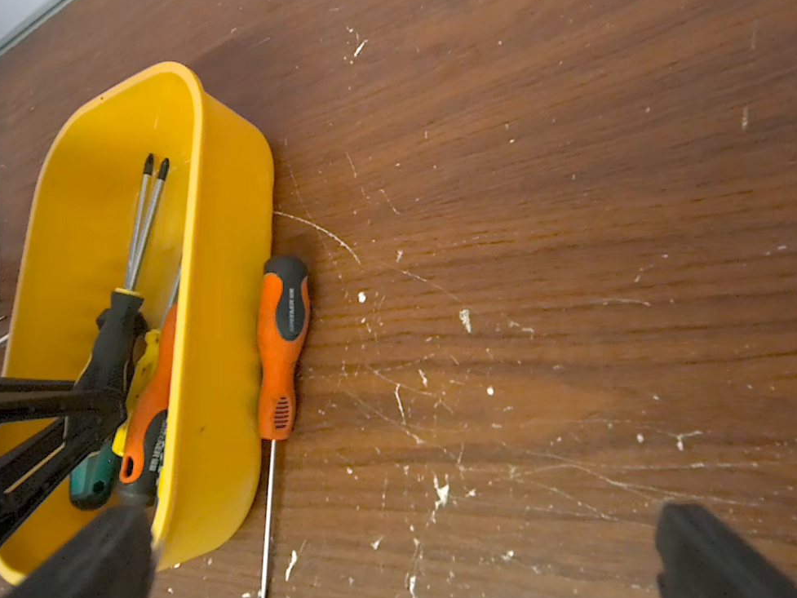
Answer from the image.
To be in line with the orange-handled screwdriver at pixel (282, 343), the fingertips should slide 5.0 centimetres to the left.
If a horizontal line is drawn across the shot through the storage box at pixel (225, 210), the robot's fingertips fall below it.
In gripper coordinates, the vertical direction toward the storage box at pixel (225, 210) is down.
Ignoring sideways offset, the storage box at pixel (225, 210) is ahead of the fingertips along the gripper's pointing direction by 19.2 centimetres.
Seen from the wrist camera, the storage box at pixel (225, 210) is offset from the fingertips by 8.1 centimetres to the left.
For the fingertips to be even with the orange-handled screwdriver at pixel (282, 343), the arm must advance 15.7 centimetres.
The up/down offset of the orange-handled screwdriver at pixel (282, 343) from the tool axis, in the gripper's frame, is 8.3 centimetres down.
